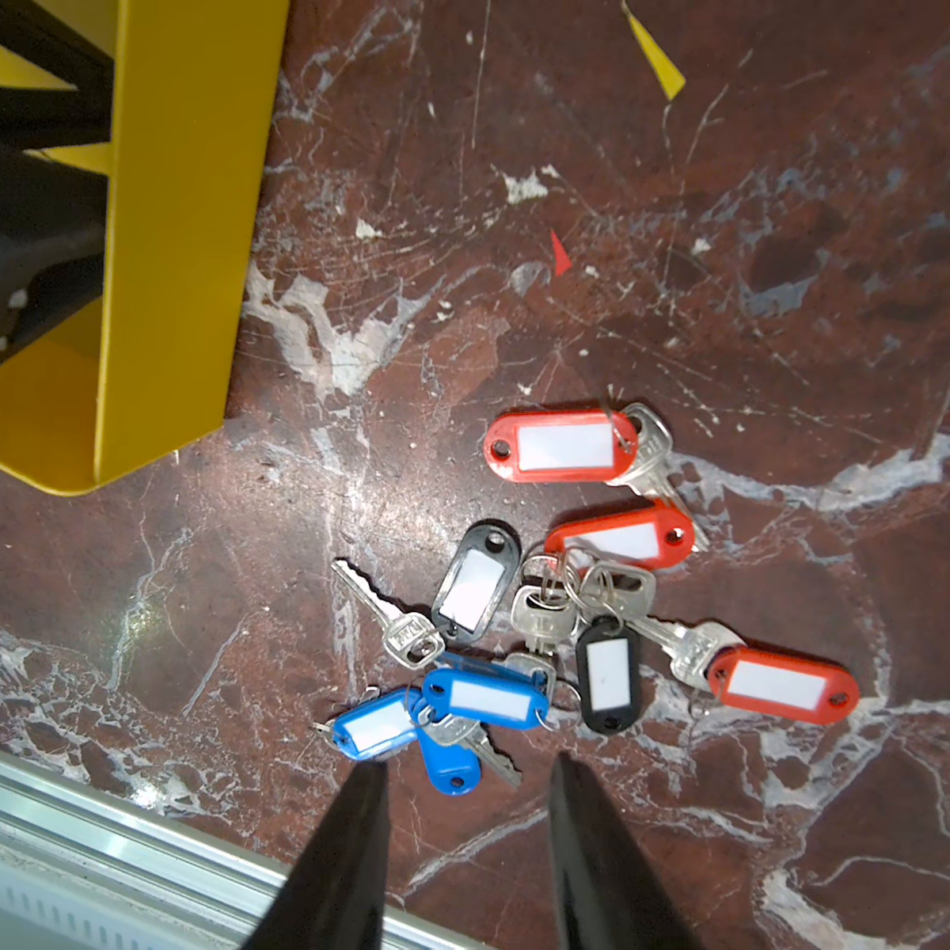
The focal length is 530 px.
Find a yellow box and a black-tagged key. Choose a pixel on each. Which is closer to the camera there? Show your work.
Yellow box: at (112, 390), depth ~ 13.6 cm
Black-tagged key: at (608, 644), depth ~ 19.1 cm
Depths: 13.6 < 19.1
Answer: yellow box
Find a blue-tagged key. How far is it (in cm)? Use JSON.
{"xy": [370, 730], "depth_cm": 22.9}
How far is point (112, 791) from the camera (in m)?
0.287
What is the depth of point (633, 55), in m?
0.139
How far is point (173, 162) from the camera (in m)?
0.129
